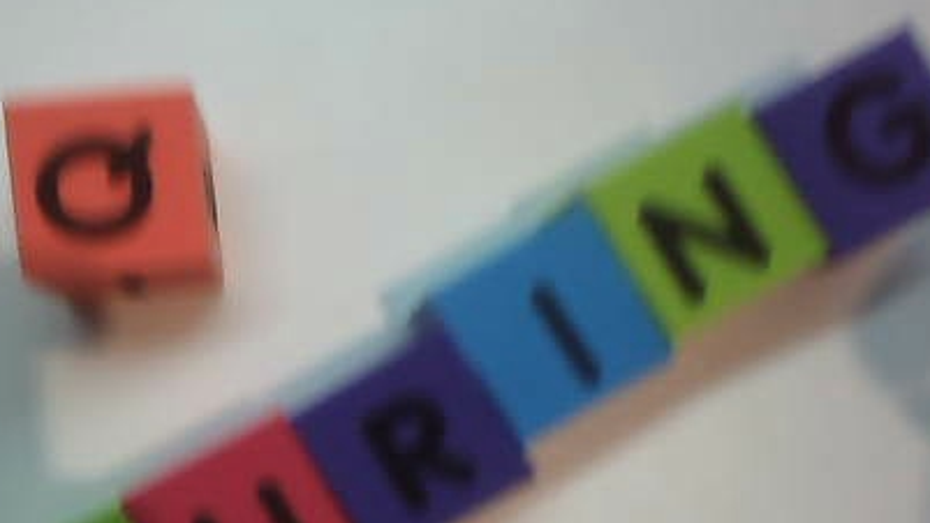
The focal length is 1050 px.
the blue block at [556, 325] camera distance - 28.3 cm
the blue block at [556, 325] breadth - 4.7 cm
